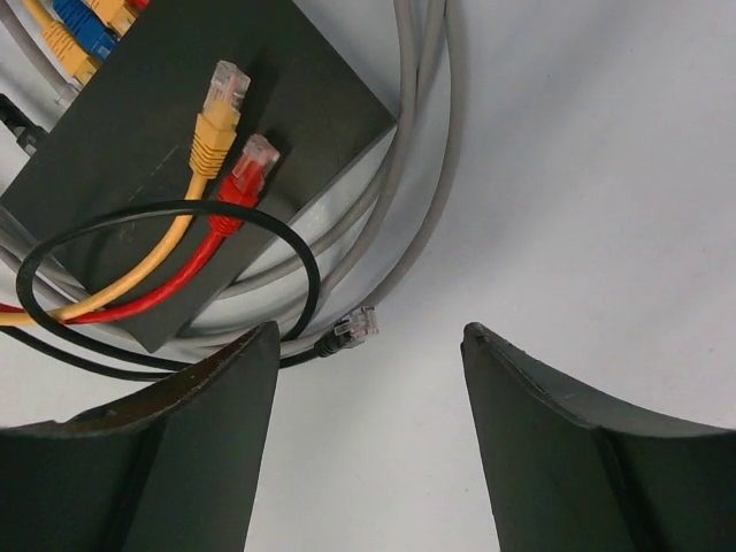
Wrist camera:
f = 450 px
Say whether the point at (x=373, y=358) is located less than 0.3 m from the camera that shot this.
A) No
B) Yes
B

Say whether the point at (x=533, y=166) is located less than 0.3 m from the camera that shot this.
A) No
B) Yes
B

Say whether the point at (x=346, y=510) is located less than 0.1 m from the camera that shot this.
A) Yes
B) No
B

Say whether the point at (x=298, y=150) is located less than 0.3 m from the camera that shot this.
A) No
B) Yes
B

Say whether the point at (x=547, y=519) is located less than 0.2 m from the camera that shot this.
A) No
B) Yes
B

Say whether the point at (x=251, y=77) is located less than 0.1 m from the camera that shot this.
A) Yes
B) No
B

